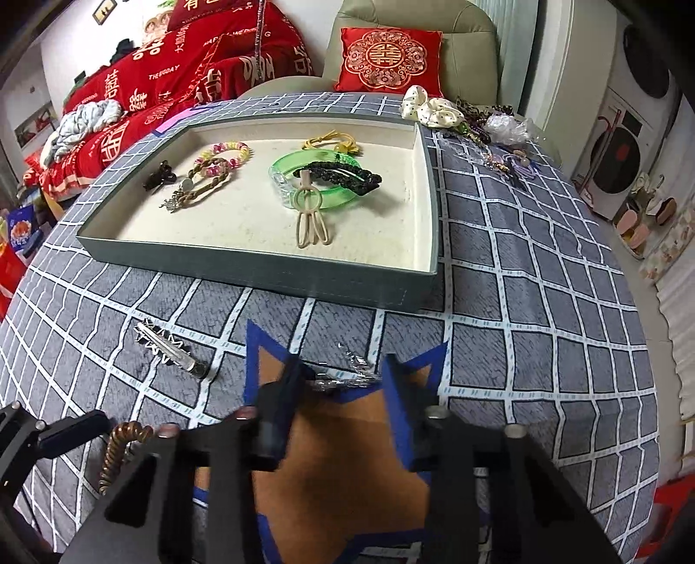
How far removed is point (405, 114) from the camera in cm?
29.6

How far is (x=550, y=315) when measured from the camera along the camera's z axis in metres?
0.14

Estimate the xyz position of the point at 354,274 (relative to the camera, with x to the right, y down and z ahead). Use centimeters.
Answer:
(0.7, -1.0, 12.3)

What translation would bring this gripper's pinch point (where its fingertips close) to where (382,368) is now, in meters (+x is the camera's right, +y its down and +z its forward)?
(0.018, -0.004, -0.014)

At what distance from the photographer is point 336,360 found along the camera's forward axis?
13.0cm

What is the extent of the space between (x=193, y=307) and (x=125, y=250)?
0.08m

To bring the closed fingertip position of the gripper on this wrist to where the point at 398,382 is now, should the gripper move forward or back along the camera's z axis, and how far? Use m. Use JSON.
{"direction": "back", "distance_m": 0.031}

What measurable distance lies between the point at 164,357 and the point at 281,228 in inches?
4.49

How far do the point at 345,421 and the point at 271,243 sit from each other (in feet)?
0.39

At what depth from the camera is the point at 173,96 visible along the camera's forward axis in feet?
3.34

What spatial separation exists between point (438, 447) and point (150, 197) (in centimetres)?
30.9

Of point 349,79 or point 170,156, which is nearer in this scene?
point 170,156

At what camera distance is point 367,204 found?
19.2cm

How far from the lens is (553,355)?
0.410ft

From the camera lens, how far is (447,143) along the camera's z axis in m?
0.26

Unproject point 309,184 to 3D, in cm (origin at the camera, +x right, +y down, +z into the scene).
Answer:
(-2.1, -7.6, 16.9)

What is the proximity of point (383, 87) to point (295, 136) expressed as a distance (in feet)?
2.51

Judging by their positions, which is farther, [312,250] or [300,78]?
[300,78]

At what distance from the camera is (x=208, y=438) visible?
65 millimetres

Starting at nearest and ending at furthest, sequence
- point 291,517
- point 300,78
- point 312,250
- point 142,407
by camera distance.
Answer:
point 291,517 < point 142,407 < point 312,250 < point 300,78

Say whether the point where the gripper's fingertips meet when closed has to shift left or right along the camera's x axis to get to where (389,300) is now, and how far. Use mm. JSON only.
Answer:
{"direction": "right", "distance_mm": 24}

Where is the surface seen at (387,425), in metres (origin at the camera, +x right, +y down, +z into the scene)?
(0.022, 0.059, 0.111)

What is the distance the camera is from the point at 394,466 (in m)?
0.10

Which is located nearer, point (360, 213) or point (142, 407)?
point (142, 407)

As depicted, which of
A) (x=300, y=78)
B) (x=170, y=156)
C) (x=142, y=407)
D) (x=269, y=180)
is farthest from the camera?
(x=300, y=78)

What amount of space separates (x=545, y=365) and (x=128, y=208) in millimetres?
375

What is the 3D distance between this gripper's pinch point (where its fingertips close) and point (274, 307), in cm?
5.1
